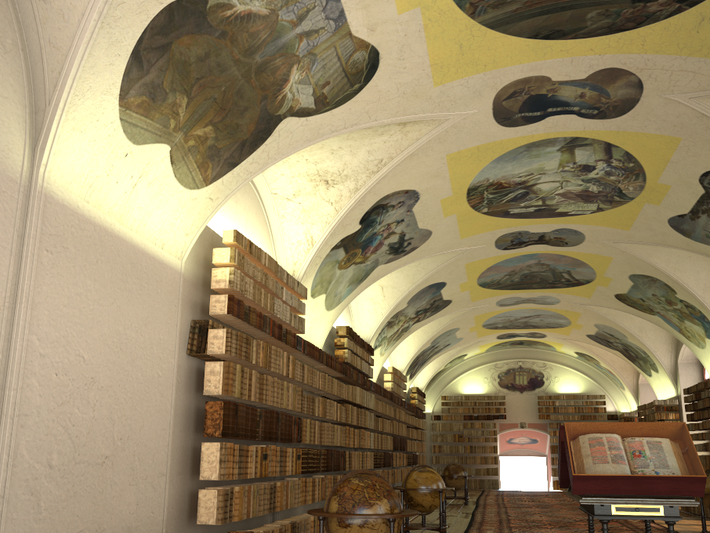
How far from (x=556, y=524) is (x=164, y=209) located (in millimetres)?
12744

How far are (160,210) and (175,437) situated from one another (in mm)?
3060

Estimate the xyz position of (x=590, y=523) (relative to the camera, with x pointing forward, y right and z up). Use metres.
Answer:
(8.03, 2.76, -3.02)

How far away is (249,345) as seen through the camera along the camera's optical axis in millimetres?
10439

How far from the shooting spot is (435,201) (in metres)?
15.3

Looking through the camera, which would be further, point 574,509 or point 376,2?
point 574,509

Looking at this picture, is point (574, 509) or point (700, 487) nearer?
point (700, 487)

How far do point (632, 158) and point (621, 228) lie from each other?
4.15 metres

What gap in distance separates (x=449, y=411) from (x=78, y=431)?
3137 centimetres

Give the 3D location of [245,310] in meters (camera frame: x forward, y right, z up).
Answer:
(10.41, -1.64, -0.65)

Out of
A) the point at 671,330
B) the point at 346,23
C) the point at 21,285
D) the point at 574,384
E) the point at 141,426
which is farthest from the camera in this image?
the point at 574,384

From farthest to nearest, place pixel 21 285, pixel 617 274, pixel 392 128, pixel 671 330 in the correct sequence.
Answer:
1. pixel 671 330
2. pixel 617 274
3. pixel 392 128
4. pixel 21 285

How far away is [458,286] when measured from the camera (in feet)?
75.1

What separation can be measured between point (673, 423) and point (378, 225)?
342 inches

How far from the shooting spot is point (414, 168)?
1342 cm

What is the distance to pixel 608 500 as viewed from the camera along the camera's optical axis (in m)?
6.83

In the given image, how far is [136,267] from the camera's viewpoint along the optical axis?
837 cm

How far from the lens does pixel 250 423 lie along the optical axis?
1032cm

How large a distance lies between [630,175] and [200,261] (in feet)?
30.2

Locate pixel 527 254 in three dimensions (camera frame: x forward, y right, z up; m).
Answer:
(20.65, 5.14, 0.36)

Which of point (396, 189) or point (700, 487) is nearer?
point (700, 487)

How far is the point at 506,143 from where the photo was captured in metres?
13.4

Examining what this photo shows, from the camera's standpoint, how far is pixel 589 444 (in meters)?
7.20
